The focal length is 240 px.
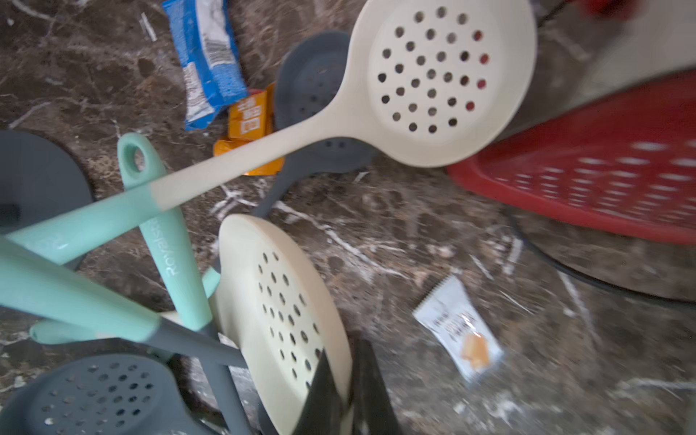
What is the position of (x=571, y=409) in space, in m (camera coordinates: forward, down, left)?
(0.251, 0.187, -0.233)

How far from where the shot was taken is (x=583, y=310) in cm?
25.3

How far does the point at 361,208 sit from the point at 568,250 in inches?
8.62

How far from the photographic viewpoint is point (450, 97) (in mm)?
150

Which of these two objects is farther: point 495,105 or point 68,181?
point 68,181

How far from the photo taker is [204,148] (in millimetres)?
229

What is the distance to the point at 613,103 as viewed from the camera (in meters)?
0.108

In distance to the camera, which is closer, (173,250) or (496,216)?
(173,250)

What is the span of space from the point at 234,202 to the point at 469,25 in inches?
8.59

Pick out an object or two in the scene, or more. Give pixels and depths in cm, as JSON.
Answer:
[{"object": "cream skimmer", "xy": [280, 301], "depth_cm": 11.6}]

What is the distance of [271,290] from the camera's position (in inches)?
4.69

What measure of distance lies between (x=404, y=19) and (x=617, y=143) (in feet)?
0.404

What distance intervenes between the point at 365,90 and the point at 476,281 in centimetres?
20.3

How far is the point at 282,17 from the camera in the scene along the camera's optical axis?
23.5 centimetres

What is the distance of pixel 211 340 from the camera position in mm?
138

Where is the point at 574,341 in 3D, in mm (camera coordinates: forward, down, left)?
(252, 122, -236)

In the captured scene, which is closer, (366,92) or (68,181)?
(366,92)

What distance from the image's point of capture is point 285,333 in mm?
120
